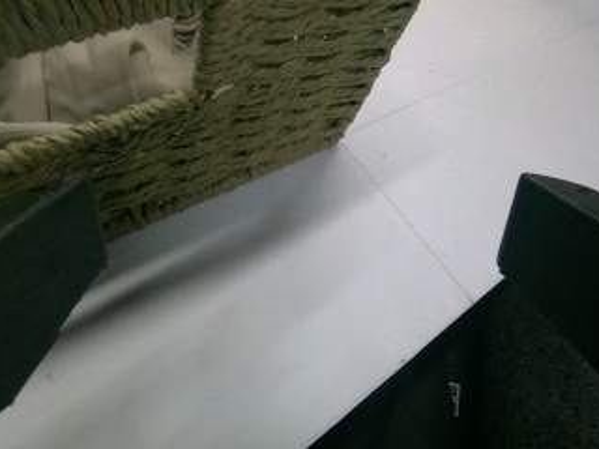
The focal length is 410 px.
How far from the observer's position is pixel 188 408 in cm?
14.0

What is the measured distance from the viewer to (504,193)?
0.786 feet

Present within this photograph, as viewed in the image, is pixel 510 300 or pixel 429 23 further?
pixel 429 23

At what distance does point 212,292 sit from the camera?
0.16 m

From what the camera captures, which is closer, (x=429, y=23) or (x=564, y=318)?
(x=564, y=318)

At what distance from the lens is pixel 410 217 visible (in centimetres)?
21.0

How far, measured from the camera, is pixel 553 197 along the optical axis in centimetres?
7.8

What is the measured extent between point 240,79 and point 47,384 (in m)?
0.12

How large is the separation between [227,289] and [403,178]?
0.374 ft

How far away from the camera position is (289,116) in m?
0.17

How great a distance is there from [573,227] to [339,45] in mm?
100

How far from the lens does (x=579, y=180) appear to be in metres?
0.27

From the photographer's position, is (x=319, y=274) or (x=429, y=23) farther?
(x=429, y=23)

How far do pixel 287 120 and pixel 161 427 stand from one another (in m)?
0.12

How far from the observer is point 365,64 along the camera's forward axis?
16.4cm

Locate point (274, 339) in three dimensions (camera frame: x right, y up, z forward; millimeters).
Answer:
(-10, -46, 161)

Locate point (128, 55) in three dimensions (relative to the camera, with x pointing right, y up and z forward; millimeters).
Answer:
(-57, 57, 131)

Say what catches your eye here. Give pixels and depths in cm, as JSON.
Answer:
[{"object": "basket wall", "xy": [277, 85], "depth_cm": 14.2}]
